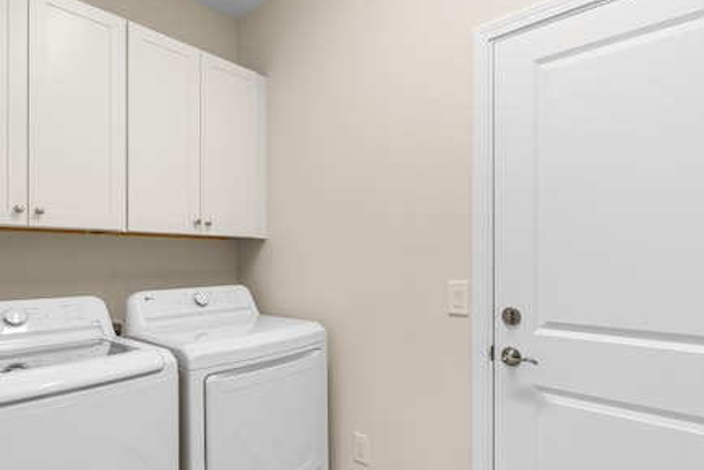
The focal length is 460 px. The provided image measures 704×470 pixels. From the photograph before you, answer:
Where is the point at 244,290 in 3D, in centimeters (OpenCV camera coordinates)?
(-55, 29, 234)

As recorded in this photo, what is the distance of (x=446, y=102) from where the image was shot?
5.59ft

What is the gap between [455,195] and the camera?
1.67m

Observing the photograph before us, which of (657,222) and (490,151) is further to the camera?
(490,151)

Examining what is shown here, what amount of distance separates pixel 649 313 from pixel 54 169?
200cm

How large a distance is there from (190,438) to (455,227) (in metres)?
1.16

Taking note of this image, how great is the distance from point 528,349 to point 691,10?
1.03 metres

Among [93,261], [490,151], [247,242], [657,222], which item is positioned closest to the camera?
[657,222]

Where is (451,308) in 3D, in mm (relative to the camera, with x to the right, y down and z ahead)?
(363, 272, 1662)

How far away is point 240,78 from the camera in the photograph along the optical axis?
91.0 inches

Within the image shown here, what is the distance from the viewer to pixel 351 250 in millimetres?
2009

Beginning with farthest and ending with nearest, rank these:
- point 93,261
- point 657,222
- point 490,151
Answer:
1. point 93,261
2. point 490,151
3. point 657,222

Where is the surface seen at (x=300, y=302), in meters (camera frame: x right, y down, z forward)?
(-0.25, 0.33, 2.22)

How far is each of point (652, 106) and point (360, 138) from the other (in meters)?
1.06

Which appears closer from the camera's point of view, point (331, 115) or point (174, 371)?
point (174, 371)

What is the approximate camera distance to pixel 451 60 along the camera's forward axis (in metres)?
1.70

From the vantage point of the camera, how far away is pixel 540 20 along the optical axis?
4.89 ft

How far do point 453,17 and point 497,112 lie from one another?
417mm

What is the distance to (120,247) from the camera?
2144mm

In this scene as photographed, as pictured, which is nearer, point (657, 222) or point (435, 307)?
point (657, 222)

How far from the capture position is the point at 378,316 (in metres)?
1.90

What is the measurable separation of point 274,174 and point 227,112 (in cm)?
37

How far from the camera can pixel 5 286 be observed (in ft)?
5.90
